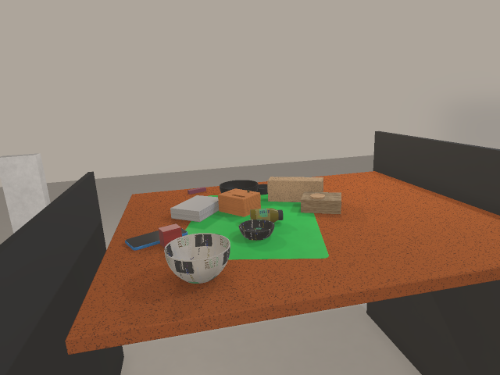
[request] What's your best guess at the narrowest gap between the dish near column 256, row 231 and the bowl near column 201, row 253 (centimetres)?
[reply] approx. 12 centimetres
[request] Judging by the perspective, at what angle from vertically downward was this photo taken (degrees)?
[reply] approx. 75°
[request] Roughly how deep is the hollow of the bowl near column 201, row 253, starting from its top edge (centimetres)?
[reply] approx. 6 centimetres
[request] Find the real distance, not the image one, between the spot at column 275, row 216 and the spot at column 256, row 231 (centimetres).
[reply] approx. 8 centimetres
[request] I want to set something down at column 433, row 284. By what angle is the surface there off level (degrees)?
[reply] approx. 90°
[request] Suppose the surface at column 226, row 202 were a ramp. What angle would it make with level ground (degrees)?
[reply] approx. 90°
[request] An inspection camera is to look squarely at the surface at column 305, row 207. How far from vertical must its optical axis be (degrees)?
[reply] approx. 90°
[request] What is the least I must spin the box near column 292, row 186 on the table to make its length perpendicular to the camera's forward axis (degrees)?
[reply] approx. 14°
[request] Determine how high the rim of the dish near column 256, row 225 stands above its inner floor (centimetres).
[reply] approx. 2 centimetres
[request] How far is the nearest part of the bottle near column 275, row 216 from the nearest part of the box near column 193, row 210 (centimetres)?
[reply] approx. 14 centimetres
